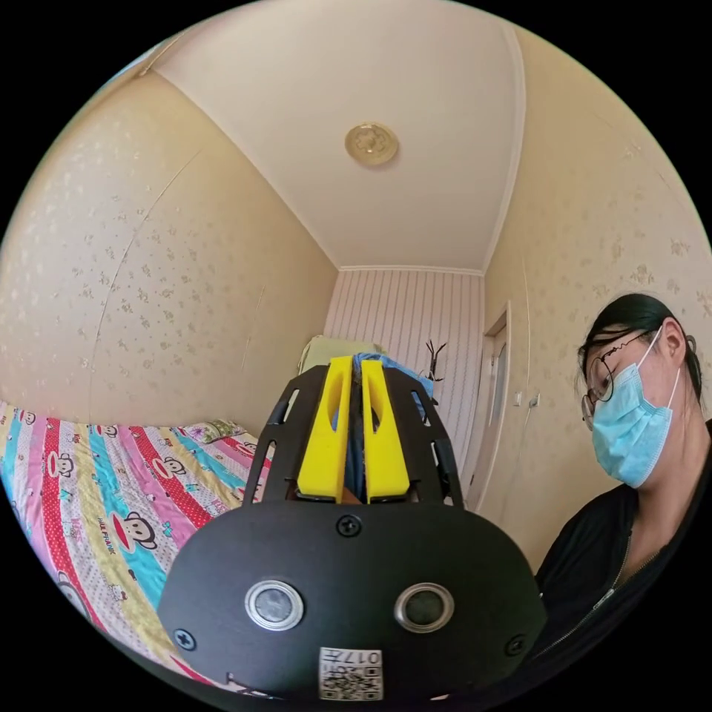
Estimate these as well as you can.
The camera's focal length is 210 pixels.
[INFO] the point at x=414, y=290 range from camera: 284.7 centimetres.
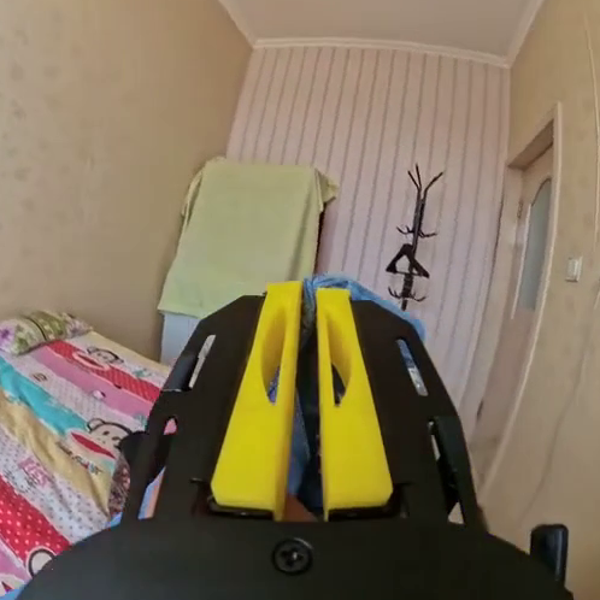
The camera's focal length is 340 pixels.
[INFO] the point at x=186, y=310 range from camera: 229.1 centimetres.
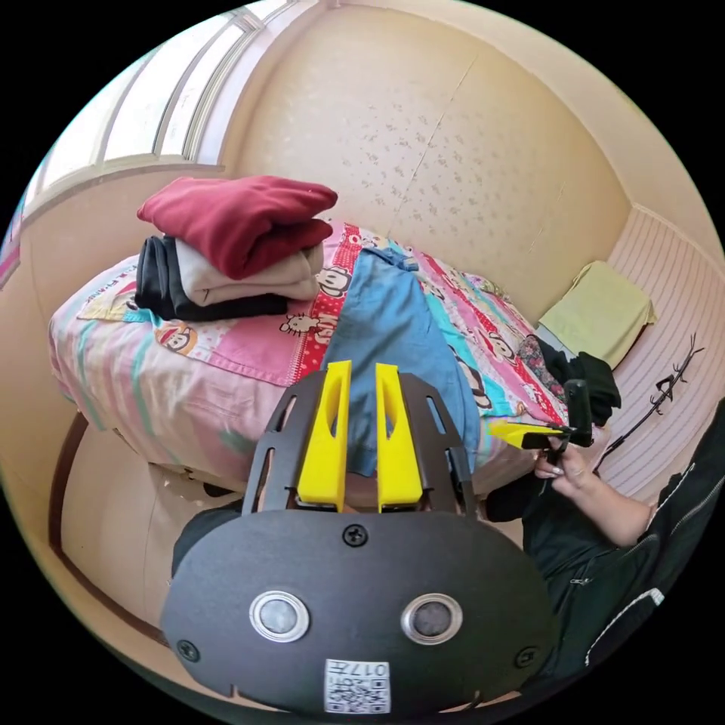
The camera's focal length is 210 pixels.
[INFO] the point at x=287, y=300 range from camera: 45.7 centimetres.
